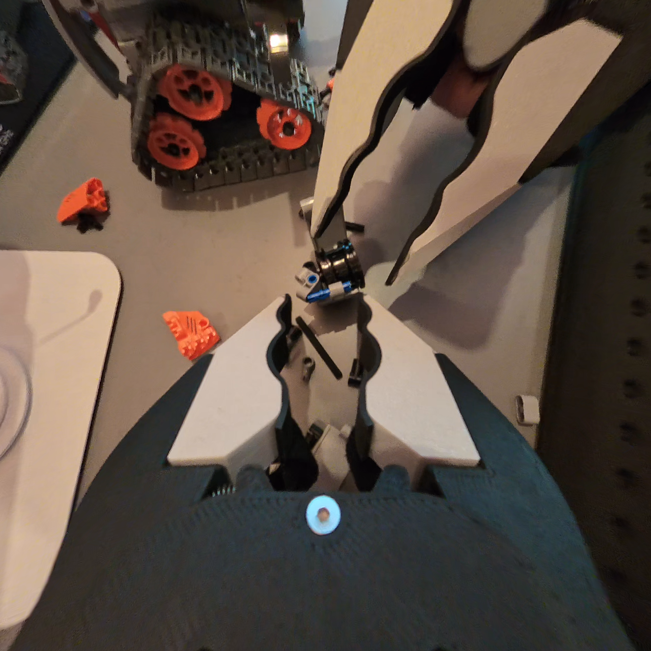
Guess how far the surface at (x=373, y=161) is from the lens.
20.0 cm
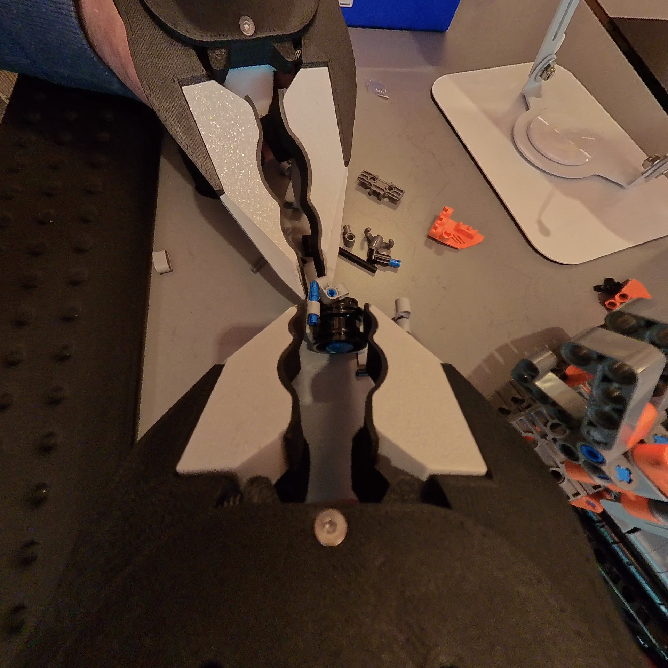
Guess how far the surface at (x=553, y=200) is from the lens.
23.5 cm
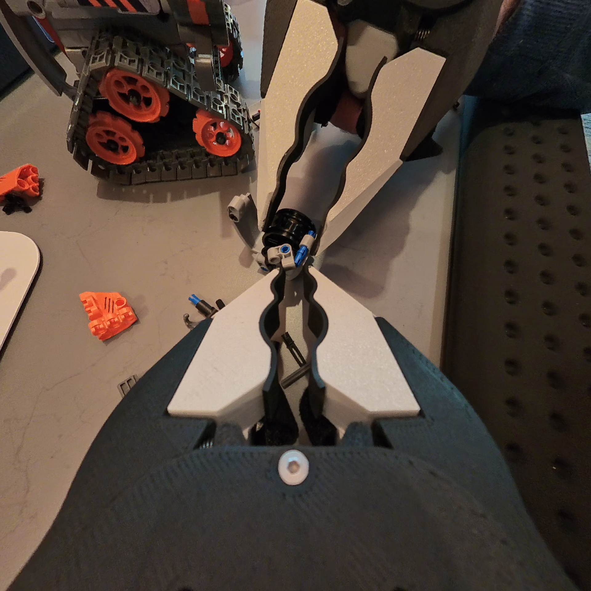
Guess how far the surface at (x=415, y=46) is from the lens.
11.1 cm
